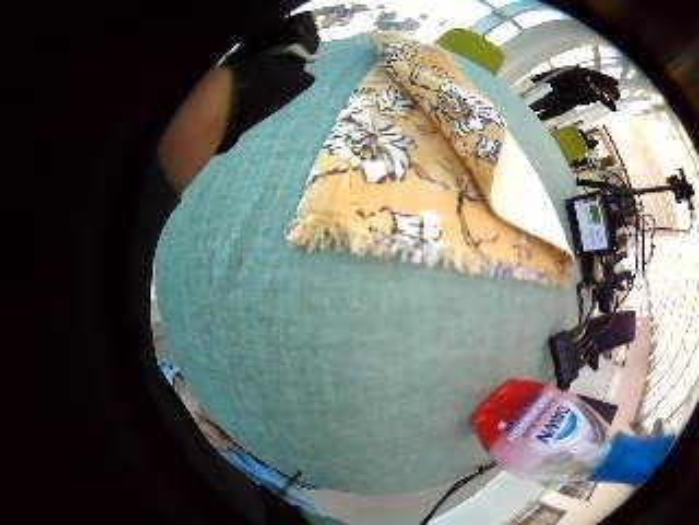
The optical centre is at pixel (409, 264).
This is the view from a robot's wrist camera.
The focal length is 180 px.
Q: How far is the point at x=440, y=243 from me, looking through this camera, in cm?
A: The camera is 13.7 cm from the point at x=440, y=243.
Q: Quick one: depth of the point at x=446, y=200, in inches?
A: 5.6 in or so.
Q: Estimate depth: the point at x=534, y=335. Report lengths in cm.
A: It's 17.9 cm away.
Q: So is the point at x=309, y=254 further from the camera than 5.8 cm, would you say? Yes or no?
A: Yes
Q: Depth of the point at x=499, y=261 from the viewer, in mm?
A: That's 159 mm.
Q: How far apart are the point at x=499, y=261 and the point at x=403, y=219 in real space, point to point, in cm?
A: Approximately 10.1 cm.
